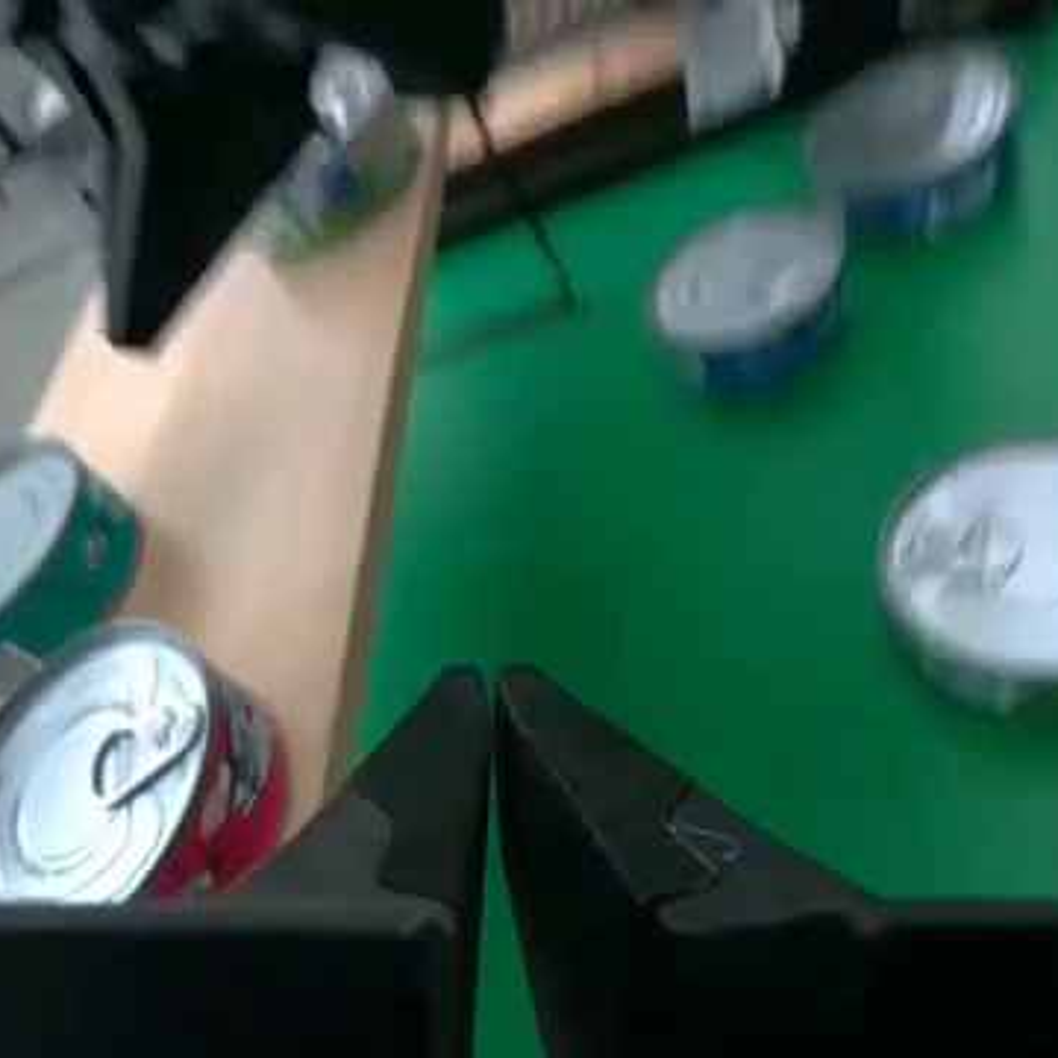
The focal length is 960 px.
<question>Turn the image a quarter turn counterclockwise. Which of the teal-labelled can seen at (19, 568) or the silver-topped can seen at (912, 130) would then be further left?</question>
<answer>the silver-topped can</answer>
<question>Scanning the image from left to right, is the teal-labelled can seen at (19, 568) passed before the silver-topped can seen at (912, 130)?</question>
<answer>yes</answer>
<question>If the silver-topped can seen at (912, 130) rolls and bumps the teal-labelled can seen at (19, 568), does the teal-labelled can seen at (19, 568) get pushed left or right as the camera sees it?</question>
<answer>left</answer>
